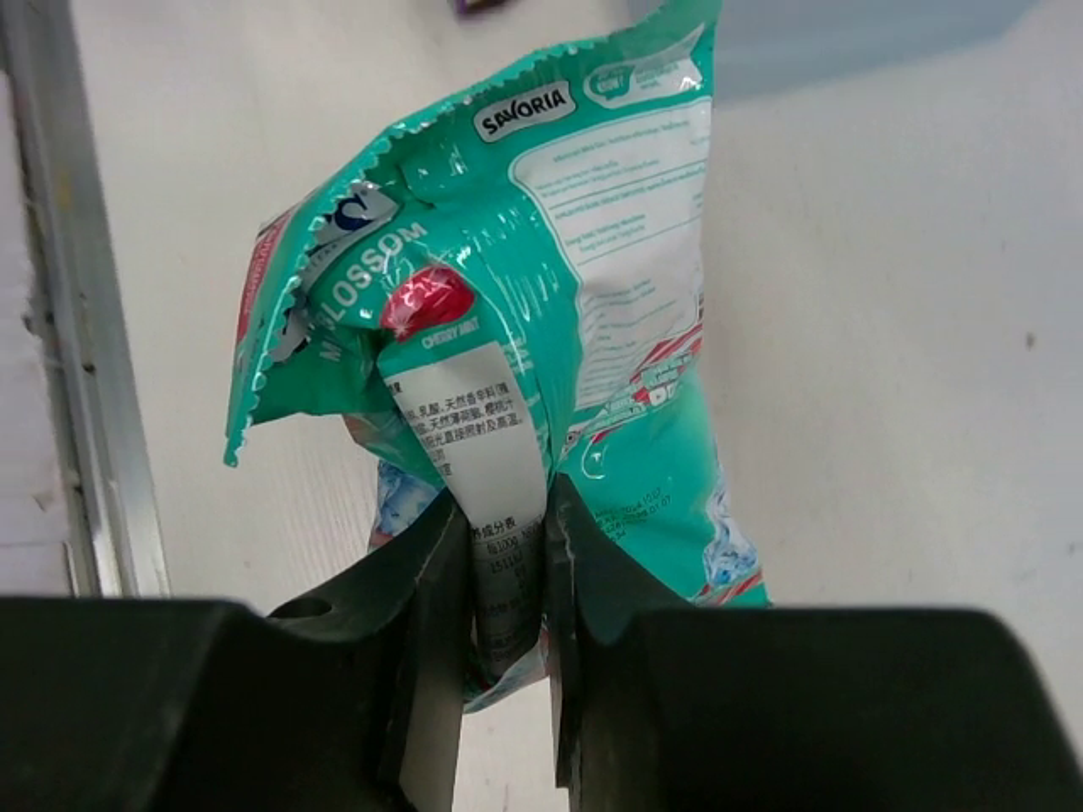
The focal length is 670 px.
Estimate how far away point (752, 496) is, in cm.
34.6
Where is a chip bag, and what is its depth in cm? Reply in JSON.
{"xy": [483, 295], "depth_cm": 10.7}
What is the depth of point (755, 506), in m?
0.35
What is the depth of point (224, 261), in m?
0.36
